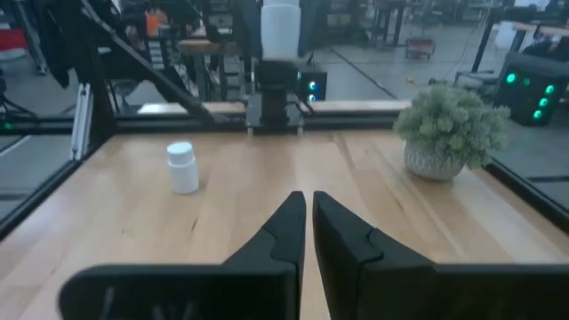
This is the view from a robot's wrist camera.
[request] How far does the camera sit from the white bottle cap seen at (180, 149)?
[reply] It's roughly 0.408 m from the lens.
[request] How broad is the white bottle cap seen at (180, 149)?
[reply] About 0.035 m across.
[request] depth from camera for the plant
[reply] 0.398 m, roughly.
